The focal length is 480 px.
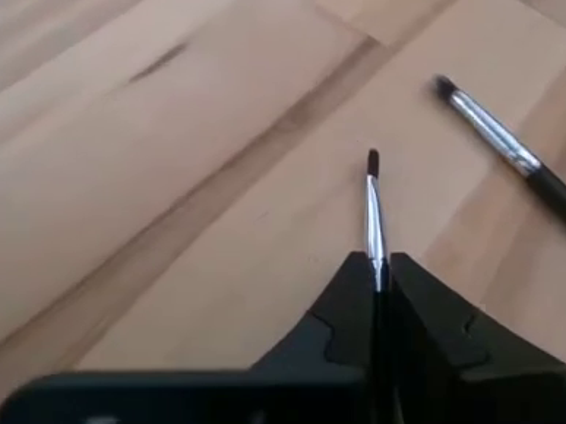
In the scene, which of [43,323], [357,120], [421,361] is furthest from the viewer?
[357,120]

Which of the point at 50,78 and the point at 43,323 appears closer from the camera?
the point at 43,323

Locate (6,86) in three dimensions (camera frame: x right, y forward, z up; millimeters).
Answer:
(-71, 129, 32)

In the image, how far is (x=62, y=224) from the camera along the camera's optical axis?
0.374 ft

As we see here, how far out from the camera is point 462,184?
11.9cm

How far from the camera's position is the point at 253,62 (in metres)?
0.134

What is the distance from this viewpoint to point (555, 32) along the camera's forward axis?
14.1 cm

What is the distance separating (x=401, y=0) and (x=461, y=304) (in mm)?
108

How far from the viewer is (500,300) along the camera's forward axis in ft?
0.352

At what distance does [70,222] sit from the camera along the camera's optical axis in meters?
0.114

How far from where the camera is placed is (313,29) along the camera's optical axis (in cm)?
13.9

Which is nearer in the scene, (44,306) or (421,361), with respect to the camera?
(421,361)

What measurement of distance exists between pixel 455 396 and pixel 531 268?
6.6 cm

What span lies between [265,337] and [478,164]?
0.071 metres

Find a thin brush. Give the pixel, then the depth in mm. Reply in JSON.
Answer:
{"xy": [375, 215], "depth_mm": 115}

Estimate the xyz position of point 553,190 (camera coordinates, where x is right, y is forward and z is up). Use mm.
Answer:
(71, 117, 5)

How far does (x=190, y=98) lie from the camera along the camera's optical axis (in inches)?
5.06

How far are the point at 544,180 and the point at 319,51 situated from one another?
7.2 centimetres
